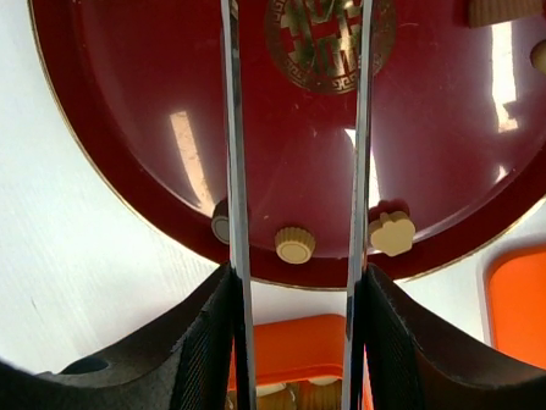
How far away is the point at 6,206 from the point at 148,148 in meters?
0.110

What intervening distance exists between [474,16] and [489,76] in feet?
0.121

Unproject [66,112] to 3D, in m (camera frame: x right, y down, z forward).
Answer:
(-0.111, -0.050, 0.268)

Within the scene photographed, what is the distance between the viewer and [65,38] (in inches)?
10.48

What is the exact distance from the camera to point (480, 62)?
0.254 m

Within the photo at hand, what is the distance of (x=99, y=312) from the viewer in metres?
0.352

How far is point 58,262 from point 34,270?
0.75 inches

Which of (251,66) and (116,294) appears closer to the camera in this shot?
(251,66)

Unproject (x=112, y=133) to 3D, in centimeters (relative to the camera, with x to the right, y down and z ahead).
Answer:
(-9.3, -4.2, 29.0)

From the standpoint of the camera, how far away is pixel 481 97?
261 mm

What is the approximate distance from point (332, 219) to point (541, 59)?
146mm

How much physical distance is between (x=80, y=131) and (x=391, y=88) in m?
0.174

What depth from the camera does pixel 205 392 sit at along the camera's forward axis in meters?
0.087

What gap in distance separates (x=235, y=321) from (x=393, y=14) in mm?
198

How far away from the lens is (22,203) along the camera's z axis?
323 mm

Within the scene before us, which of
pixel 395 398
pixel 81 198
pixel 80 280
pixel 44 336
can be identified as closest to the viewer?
pixel 395 398

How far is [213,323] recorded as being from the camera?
97mm

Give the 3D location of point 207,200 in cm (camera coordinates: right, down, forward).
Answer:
(-4.1, -0.2, 30.4)

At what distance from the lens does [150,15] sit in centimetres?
26.6

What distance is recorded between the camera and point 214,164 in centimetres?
29.5

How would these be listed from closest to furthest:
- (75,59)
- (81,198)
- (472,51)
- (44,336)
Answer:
(472,51), (75,59), (81,198), (44,336)

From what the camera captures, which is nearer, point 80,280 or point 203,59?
point 203,59

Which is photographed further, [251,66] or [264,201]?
[264,201]
